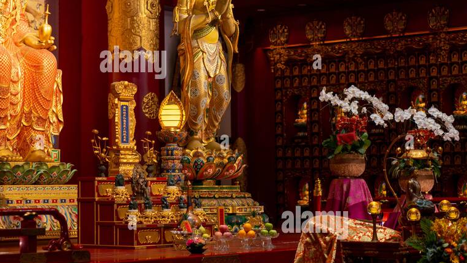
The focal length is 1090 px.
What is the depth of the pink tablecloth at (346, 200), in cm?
656.6
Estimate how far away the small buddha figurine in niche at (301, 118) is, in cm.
1072.7
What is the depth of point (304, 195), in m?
10.562
